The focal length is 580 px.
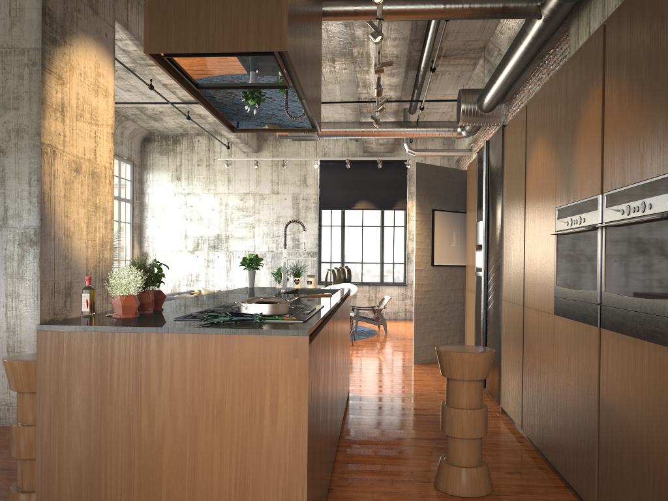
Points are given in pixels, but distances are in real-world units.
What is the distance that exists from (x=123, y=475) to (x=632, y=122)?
10.0 feet

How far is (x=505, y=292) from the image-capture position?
590 cm

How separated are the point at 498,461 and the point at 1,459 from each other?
388 centimetres

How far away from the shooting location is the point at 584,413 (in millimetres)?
3672

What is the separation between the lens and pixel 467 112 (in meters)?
10.1

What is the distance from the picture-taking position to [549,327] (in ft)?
14.5

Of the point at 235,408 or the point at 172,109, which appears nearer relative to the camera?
the point at 235,408

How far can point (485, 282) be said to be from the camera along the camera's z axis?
6.92m

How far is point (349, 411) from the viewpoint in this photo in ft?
19.9

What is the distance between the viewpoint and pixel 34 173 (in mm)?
5356

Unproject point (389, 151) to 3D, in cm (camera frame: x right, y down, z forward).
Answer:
(153, -326, 1602)

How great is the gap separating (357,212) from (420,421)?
11150mm

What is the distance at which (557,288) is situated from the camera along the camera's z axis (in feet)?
13.9

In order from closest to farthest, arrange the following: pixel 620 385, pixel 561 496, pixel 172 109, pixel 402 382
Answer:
pixel 620 385, pixel 561 496, pixel 402 382, pixel 172 109

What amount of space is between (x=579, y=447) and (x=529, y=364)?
1.28 m

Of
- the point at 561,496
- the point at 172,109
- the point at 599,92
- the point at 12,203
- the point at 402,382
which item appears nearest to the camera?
the point at 599,92

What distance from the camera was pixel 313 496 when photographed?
283 cm

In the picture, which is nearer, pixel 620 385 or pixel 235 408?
pixel 235 408

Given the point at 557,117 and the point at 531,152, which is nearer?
the point at 557,117

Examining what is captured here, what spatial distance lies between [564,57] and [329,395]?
17.7 ft

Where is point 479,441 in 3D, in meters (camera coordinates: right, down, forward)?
(0.99, 1.18, 3.96)

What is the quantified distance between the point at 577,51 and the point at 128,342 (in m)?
3.37

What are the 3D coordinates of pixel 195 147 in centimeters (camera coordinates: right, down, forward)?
(-398, -351, 1661)
